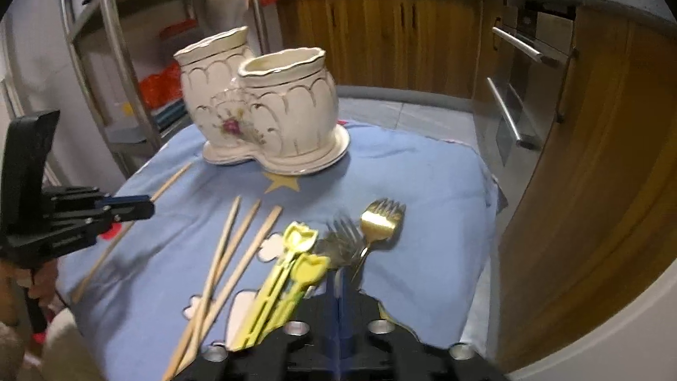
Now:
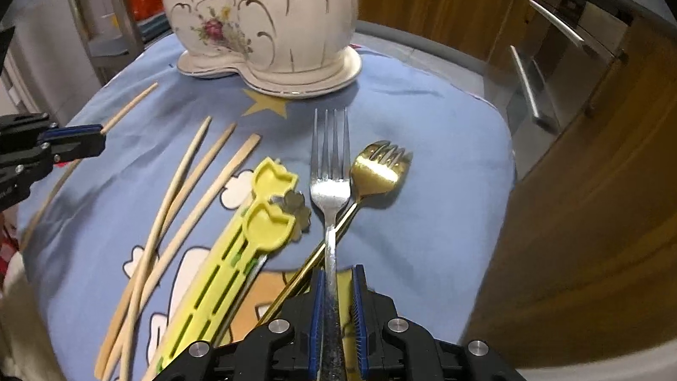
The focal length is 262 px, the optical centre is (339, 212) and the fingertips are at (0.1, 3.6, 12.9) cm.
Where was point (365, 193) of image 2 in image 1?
[373, 240]
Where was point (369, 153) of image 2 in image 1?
[372, 209]
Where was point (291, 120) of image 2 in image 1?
[303, 192]
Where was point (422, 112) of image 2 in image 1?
[403, 167]
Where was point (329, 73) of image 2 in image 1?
[325, 151]
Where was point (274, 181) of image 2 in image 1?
[300, 237]
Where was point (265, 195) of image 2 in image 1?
[295, 248]
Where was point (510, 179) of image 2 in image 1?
[494, 202]
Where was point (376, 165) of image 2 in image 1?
[378, 218]
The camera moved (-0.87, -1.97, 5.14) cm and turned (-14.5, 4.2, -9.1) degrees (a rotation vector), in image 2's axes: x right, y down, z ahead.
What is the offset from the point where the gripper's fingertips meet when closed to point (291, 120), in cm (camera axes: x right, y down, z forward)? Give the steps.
In image 1: (303, 192)
Lens distortion: small
With the camera's turn undone = (303, 192) rotated by (14.5, -4.2, 9.1) degrees = (290, 114)
Shift in y = 114 − 120 = -6 px, too small to triangulate
Depth by eye ≈ 18.1 cm
Right of the camera ≈ -3.5 cm
Down from the camera ≈ -6.7 cm
Offset = (right, down, depth) − fingertips = (-3.5, -6.7, 18.1) − (0.1, 3.6, 12.9) = (-3.6, -10.3, 5.2) cm
Between the fingers? no
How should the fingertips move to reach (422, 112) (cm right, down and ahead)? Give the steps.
In image 1: (403, 167)
Lens distortion: too large to triangulate
Depth by eye ≈ 19.3 cm
Right of the camera ≈ 6.7 cm
Down from the camera ≈ -8.1 cm
Offset = (right, down, depth) − fingertips = (6.7, -8.1, 19.3) − (0.1, 3.6, 12.9) = (6.6, -11.7, 6.4) cm
Between the fingers? no
